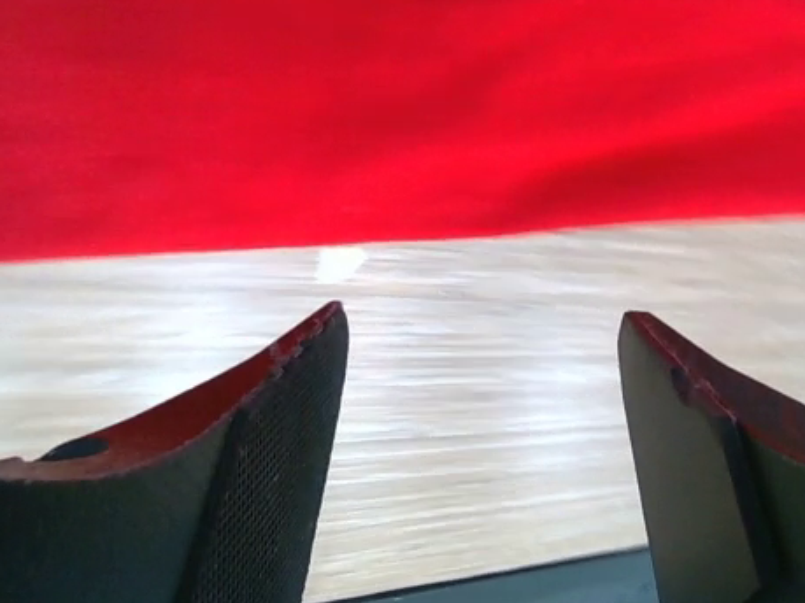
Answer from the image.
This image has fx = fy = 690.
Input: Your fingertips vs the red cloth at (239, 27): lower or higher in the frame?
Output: The fingertips are lower in the frame.
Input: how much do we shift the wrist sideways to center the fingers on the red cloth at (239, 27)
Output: The off-center distance of the red cloth from the gripper centerline is 6.3 centimetres left.
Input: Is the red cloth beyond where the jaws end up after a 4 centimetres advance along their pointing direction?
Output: yes
